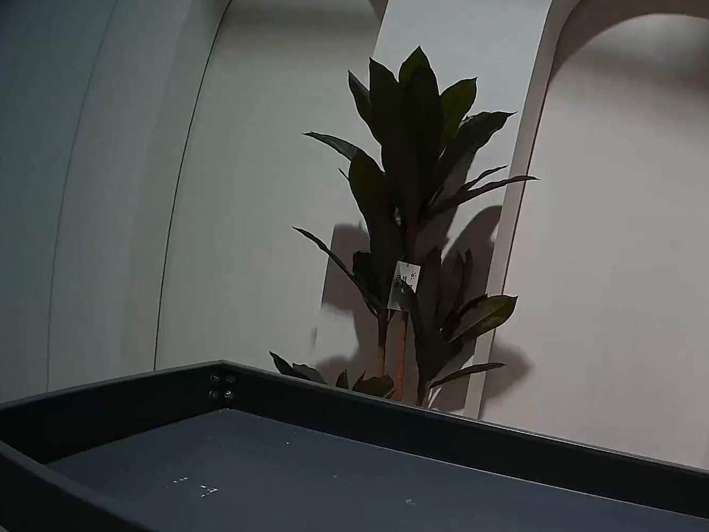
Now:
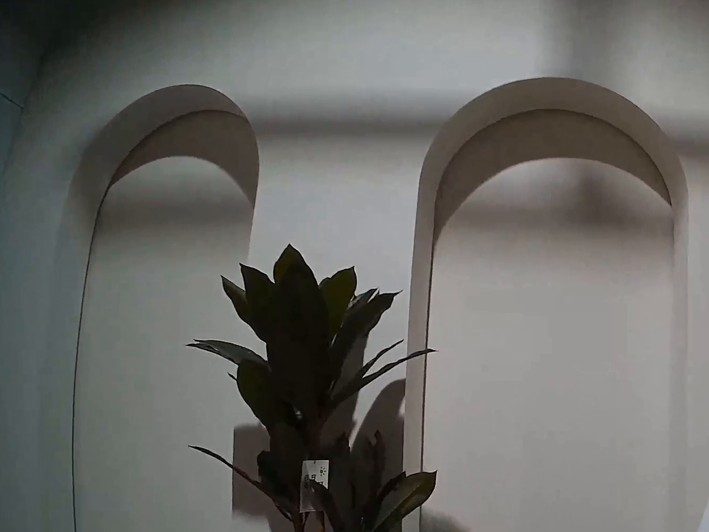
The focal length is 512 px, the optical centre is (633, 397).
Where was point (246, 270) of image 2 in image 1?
[374, 66]
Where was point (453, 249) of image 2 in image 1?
[568, 88]
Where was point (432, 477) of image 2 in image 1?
[511, 302]
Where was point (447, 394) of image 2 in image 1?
[536, 233]
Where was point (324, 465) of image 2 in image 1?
[416, 270]
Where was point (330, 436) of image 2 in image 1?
[424, 246]
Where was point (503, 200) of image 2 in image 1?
[626, 48]
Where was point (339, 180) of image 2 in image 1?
[470, 2]
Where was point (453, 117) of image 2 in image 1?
out of view
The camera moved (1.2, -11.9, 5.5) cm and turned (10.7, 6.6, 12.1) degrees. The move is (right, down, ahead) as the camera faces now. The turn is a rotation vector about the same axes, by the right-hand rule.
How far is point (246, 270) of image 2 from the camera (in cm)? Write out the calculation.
Match in image 1: (374, 66)
Lens distortion: too large to triangulate
Depth by eye ≈ 100.0 cm
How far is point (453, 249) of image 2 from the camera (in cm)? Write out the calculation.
Match in image 1: (568, 88)
Lens distortion: too large to triangulate
Depth by eye ≈ 162.2 cm
